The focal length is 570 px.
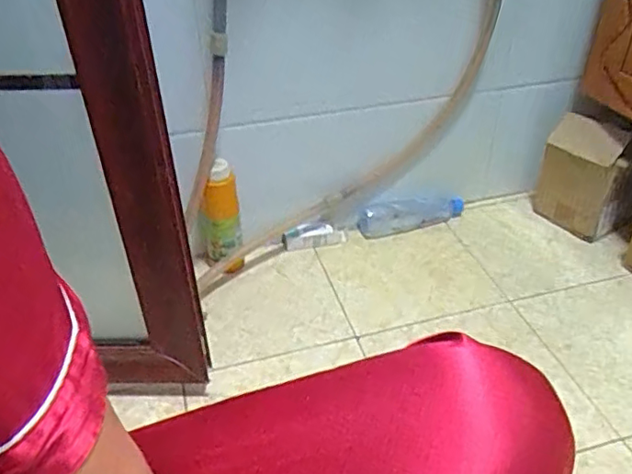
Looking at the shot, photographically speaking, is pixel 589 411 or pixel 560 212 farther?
pixel 560 212

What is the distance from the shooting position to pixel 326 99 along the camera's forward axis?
3.582 feet

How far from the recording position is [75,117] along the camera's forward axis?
616 mm

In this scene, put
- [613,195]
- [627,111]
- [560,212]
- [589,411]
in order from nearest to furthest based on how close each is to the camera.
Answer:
[589,411]
[627,111]
[613,195]
[560,212]

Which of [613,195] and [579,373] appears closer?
[579,373]

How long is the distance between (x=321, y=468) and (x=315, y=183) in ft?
3.198

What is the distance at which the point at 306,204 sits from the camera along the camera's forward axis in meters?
1.268

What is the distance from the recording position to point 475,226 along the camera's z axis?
1277 millimetres

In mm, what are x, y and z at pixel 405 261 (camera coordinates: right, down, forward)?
(190, 52, 1213)

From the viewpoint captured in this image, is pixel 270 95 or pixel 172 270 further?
pixel 270 95

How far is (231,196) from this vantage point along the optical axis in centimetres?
108.3

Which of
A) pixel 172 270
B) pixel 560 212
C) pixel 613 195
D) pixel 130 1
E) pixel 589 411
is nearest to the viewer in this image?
pixel 130 1

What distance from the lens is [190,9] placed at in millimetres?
862

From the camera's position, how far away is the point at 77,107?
1.993 feet

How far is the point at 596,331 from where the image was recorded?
1036 mm

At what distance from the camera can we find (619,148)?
1.066 m

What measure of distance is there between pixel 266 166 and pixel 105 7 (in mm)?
691

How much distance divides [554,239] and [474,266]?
0.203 metres

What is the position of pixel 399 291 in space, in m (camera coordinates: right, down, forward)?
(0.164, 0.108, 1.131)

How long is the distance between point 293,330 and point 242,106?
1.576ft

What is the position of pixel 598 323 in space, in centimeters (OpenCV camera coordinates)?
(51.6, 15.9, 104.6)

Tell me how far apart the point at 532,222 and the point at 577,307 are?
9.68 inches

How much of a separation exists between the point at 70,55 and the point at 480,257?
0.930 m
